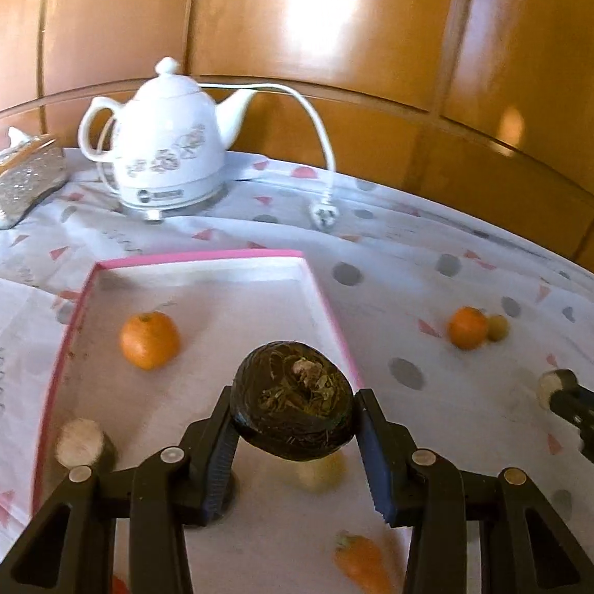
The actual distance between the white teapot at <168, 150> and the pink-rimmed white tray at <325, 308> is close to 0.24 metres.
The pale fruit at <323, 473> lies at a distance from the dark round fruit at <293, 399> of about 0.07 metres.
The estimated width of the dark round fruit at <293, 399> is 0.04 metres.
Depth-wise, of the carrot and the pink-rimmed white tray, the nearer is the carrot.
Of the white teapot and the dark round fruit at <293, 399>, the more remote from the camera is the white teapot.
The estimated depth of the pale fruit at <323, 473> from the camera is 0.15 metres.
